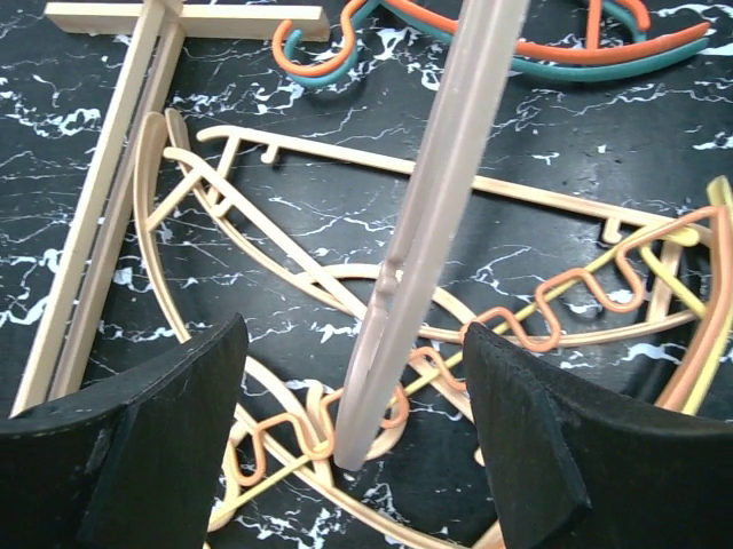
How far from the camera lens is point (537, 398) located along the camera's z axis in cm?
8.6

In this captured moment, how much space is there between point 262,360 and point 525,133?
9.38 inches

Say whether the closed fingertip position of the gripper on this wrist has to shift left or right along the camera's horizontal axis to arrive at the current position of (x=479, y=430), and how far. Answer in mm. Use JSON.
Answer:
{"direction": "right", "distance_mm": 29}

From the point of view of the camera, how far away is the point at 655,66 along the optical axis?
0.934 feet

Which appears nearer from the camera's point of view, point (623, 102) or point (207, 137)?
point (623, 102)

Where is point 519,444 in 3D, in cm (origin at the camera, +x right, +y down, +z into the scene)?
(2.7, 2.8, 7.5)

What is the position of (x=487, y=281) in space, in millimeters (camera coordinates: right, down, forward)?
(83, 3, 289)

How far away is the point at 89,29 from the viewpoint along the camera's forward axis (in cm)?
41.0

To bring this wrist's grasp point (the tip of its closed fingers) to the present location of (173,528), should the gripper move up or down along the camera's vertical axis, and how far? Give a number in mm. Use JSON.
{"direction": "down", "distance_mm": 24}

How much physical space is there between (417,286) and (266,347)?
0.216 m

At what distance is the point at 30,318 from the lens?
368mm

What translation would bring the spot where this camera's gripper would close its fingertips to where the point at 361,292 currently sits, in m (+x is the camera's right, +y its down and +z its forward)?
(0.004, -0.009, 0.156)

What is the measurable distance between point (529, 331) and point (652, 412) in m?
0.213

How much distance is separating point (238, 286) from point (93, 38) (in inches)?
11.53

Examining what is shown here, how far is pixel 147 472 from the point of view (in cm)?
6.7

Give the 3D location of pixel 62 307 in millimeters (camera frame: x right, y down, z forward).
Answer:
(-208, 21, 312)

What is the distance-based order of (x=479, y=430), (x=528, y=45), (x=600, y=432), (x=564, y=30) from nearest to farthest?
(x=600, y=432) → (x=479, y=430) → (x=528, y=45) → (x=564, y=30)

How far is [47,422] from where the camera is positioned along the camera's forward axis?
2.70 inches

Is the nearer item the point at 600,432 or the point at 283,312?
the point at 600,432

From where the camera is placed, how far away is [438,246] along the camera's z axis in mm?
115

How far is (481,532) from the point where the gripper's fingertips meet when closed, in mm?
69

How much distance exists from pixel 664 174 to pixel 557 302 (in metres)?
0.105

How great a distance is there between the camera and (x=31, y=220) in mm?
389

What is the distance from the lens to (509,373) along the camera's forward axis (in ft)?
0.331

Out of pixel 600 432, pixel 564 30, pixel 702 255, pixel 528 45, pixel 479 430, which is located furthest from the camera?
pixel 564 30

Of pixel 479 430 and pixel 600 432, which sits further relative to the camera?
pixel 479 430

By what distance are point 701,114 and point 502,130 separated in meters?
0.120
